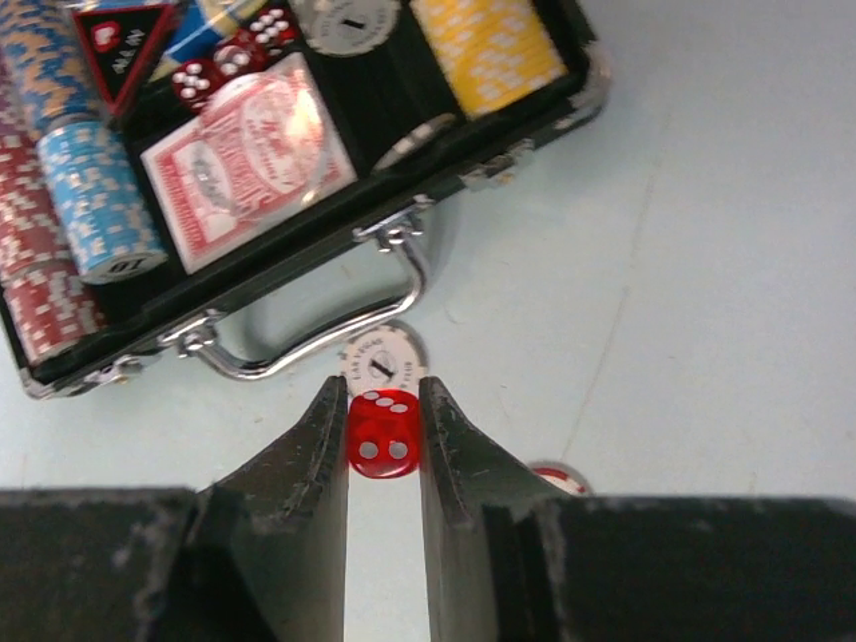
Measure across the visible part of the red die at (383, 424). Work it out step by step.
Real size ≈ 2.1 cm
Opposite edges: (383, 391), (383, 478)
Size in pixels = 478 - 391 = 87 px
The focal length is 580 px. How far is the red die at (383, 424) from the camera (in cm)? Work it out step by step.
Distance from the camera = focal length * real size / size in pixels = 580 * 2.1 / 87 = 14.0 cm
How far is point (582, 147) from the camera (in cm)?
23.9
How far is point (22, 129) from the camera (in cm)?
28.2
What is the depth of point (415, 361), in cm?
25.6
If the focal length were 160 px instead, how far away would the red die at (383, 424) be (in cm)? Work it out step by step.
Distance from the camera = focal length * real size / size in pixels = 160 * 2.1 / 87 = 3.9 cm
